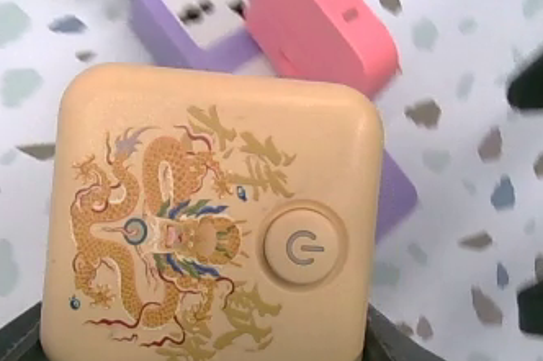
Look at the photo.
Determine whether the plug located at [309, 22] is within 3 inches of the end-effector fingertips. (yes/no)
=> No.
